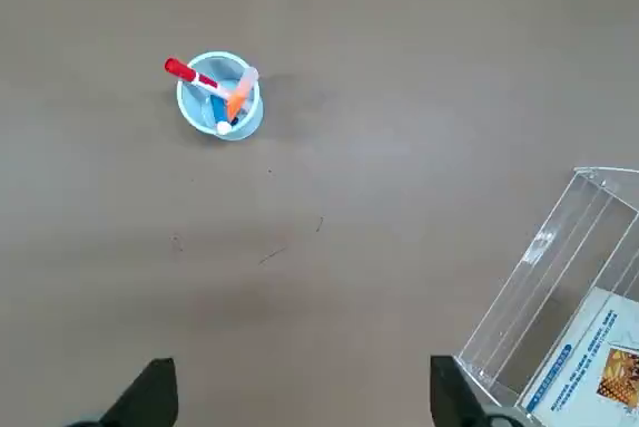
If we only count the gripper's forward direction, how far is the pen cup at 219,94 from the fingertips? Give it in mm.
Approx. 358 mm.

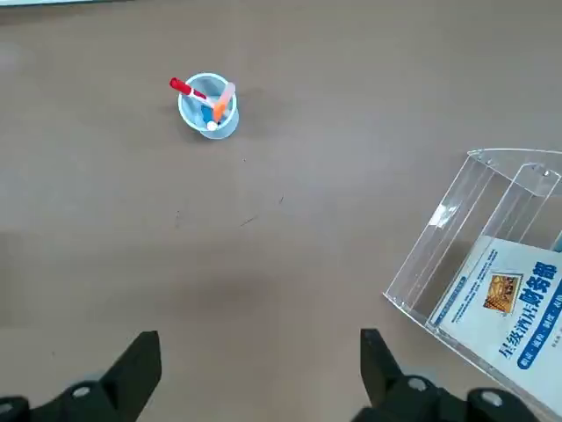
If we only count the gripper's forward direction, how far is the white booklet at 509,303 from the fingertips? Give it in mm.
Approx. 298 mm.

